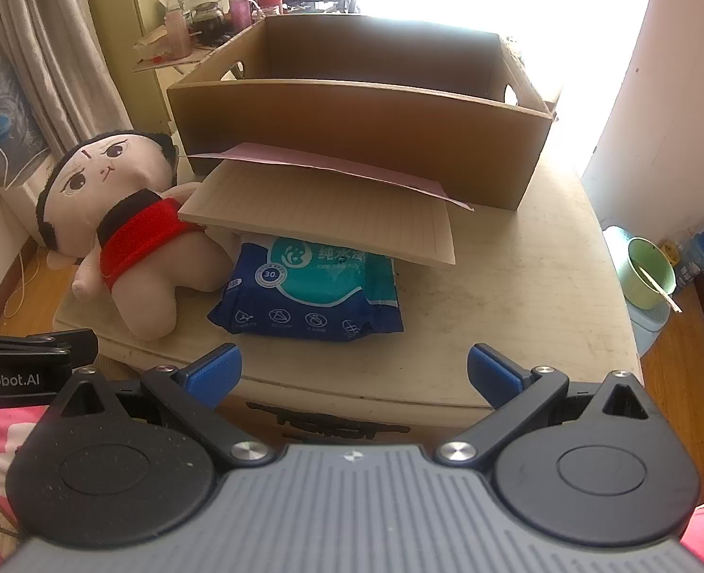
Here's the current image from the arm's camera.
The point at [178, 92] is farther from the camera than the point at [435, 369] by 1.6 inches.
In terms of distance to the camera, between the point at [525, 231] and the point at [128, 180] the larger belongs to the point at [525, 231].
Between the point at [231, 210] and the point at [385, 480], the more distant from the lens is the point at [231, 210].
